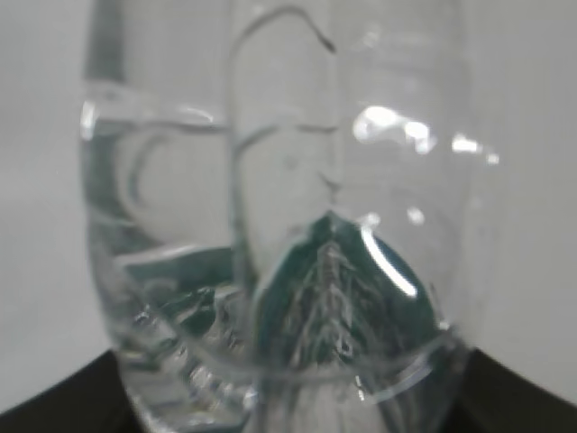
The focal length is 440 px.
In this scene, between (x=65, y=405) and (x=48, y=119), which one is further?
(x=48, y=119)

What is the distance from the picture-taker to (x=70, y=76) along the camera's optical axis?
258 millimetres

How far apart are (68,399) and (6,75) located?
0.21 m

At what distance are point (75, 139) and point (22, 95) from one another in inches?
1.58

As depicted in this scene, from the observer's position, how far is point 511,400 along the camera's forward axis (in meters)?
0.07

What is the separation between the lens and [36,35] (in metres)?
0.23

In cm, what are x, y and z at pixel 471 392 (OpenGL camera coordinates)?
(2.7, -2.9, -6.8)

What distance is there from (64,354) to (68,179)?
103 millimetres

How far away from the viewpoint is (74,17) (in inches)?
10.21

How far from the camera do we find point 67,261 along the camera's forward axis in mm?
262

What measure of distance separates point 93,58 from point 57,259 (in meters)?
0.12

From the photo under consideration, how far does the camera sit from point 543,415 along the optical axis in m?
0.06

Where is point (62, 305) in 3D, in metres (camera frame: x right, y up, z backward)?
(-0.133, -0.061, -0.260)

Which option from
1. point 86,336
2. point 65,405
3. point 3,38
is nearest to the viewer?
point 65,405

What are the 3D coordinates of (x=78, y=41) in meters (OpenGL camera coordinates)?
(-0.125, 0.093, -0.263)

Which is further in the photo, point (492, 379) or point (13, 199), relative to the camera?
point (13, 199)

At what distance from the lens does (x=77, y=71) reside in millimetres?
263

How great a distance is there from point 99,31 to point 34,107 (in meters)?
0.07

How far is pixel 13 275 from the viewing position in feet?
0.74

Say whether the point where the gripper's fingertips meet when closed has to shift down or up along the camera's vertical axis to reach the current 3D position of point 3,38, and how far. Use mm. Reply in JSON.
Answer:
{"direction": "up", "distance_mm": 104}

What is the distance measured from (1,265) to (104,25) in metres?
0.15

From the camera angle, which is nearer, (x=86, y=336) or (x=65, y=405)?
(x=65, y=405)

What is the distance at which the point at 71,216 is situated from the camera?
26.1 centimetres

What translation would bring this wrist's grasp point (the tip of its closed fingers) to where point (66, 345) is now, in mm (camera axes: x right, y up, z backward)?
(-132, -60, -143)

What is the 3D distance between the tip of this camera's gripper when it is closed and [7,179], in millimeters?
175

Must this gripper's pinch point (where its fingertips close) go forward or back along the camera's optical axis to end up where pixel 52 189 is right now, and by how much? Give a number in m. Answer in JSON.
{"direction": "forward", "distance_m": 0.126}

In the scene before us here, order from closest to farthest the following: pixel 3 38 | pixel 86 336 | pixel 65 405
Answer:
pixel 65 405 → pixel 3 38 → pixel 86 336
